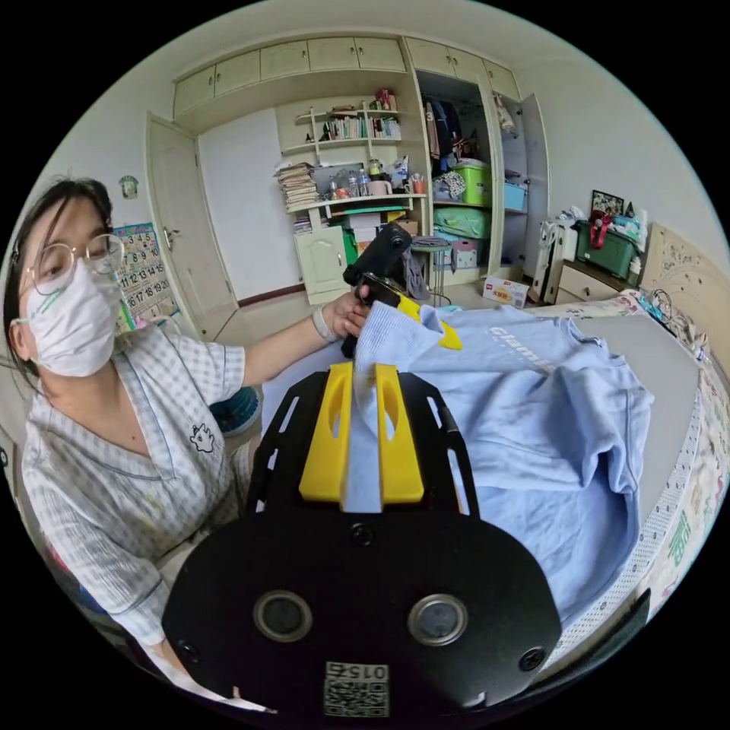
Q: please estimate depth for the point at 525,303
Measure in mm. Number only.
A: 1964
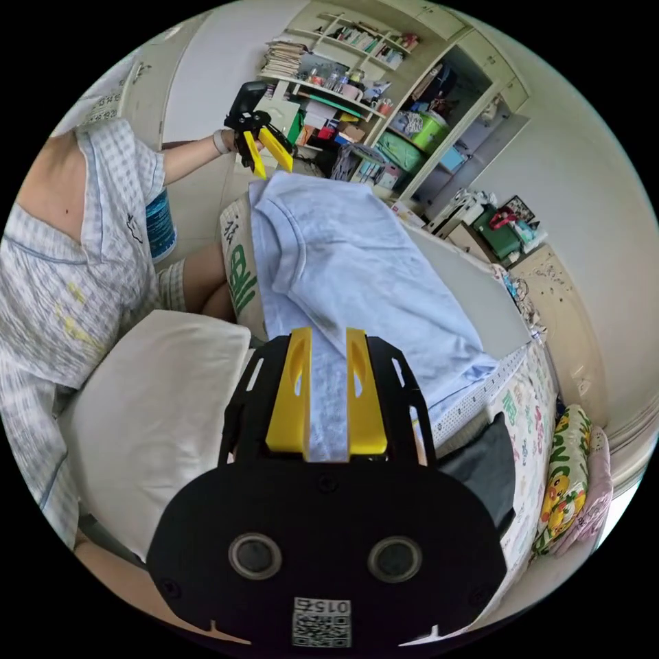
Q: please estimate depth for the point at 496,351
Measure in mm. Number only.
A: 606
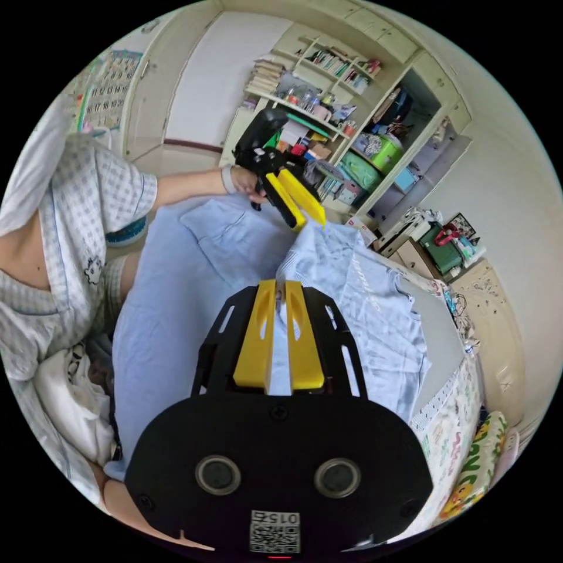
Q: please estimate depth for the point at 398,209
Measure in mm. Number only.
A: 2638
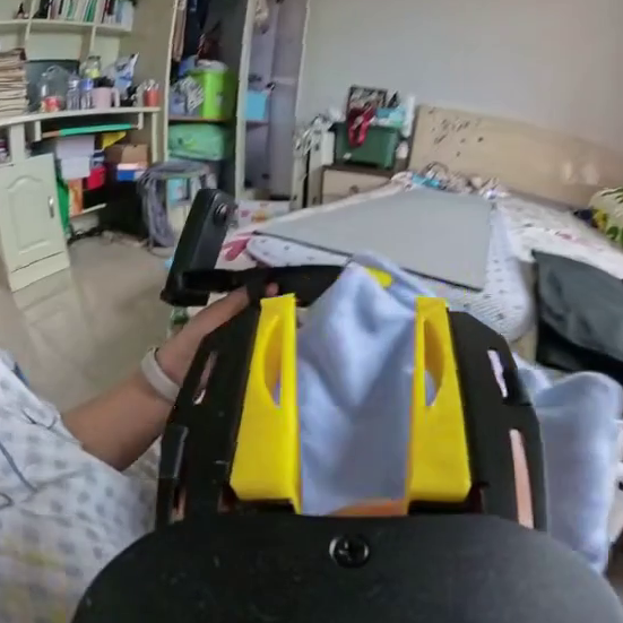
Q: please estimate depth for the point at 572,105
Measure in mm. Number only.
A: 2240
